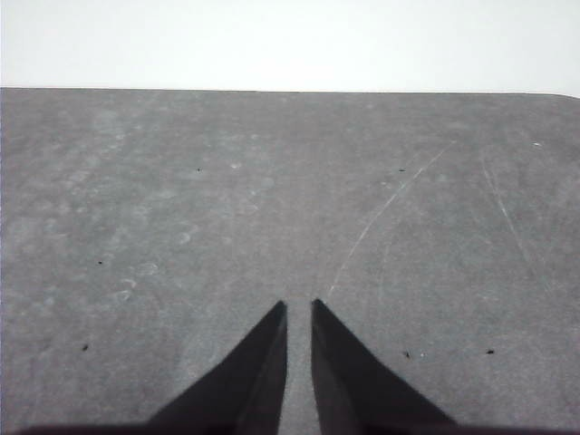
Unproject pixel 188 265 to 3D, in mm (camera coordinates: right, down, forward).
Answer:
(-84, 38, 315)

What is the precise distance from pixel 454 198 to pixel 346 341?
351mm

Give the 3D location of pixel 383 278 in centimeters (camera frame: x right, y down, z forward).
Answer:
(6.5, 4.7, 30.8)

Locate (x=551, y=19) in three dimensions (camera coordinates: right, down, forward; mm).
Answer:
(381, -296, 613)

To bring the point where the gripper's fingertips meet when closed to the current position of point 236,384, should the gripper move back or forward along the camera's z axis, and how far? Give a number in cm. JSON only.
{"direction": "back", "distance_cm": 4.5}

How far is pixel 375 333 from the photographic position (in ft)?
0.87

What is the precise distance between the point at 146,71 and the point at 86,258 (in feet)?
1.41

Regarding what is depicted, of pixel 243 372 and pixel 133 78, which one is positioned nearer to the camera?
pixel 243 372

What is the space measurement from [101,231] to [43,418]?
0.17m

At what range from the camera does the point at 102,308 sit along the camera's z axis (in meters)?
0.28

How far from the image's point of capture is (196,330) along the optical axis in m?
0.26

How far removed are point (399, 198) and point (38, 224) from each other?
1.085 ft

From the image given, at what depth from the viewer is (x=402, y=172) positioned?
454mm

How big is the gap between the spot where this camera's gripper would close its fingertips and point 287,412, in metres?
0.12

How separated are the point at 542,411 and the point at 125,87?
0.68 m

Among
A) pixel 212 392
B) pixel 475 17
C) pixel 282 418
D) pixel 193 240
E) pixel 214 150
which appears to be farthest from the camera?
pixel 475 17

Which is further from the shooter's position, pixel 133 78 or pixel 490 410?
pixel 133 78

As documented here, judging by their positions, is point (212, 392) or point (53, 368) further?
point (53, 368)

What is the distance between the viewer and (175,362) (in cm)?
24.3

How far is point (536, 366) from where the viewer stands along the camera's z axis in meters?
0.25

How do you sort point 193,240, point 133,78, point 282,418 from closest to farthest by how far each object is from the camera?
1. point 282,418
2. point 193,240
3. point 133,78

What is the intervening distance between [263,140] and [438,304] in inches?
12.35

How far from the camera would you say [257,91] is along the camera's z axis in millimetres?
678

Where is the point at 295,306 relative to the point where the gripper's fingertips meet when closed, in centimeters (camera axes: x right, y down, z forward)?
(-0.2, 3.3, 15.9)

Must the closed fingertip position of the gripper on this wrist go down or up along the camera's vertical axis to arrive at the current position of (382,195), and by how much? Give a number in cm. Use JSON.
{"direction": "up", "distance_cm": 5.1}

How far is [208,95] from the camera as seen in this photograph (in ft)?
2.17

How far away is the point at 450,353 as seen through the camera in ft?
0.83
